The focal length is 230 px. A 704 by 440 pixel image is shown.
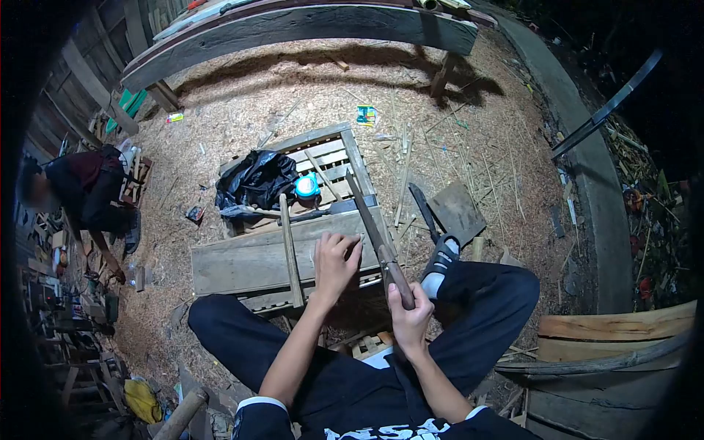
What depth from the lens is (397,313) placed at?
351 mm

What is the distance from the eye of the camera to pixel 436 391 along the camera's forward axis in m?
0.312

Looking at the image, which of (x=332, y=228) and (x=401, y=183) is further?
(x=401, y=183)

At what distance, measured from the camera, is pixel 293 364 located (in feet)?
1.074

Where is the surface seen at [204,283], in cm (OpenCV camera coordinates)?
(-38.4, 14.0, 44.6)

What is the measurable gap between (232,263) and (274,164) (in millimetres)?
259

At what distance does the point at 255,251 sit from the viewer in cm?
47.6

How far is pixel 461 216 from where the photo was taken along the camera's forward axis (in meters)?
0.900

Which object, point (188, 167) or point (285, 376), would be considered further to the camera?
point (188, 167)

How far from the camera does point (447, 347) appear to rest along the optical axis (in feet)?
1.480

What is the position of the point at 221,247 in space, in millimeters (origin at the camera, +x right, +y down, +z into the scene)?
(-337, 52, 474)

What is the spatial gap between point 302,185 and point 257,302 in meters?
0.293

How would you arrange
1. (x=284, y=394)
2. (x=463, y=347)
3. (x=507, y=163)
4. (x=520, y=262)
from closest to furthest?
(x=284, y=394), (x=463, y=347), (x=520, y=262), (x=507, y=163)

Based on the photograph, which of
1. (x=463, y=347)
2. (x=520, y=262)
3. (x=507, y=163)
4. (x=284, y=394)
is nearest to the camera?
(x=284, y=394)

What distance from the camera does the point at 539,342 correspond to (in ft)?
2.524

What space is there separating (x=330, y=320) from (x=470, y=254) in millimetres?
644

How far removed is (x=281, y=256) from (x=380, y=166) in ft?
2.180

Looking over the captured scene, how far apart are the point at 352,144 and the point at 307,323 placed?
1.419 feet

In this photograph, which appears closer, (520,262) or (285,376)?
(285,376)

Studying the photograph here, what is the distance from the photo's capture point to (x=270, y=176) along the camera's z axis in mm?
521

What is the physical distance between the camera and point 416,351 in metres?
0.338

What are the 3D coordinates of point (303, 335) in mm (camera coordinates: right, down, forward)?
(-101, 193, 358)

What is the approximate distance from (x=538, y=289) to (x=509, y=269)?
0.091 m
